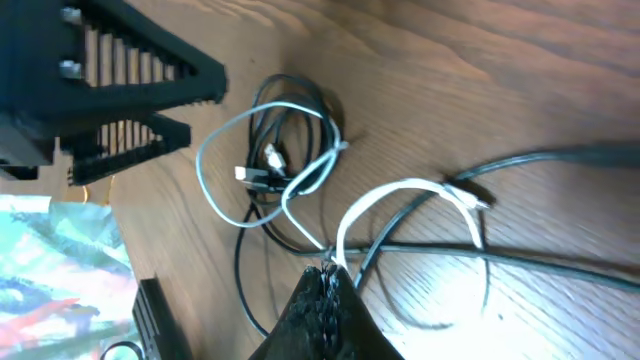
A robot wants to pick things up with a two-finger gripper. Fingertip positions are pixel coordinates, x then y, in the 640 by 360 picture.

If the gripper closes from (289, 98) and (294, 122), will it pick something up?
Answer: Yes

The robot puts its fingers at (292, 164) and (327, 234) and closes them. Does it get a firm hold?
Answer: Yes

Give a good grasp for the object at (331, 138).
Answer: [[302, 159], [329, 185]]

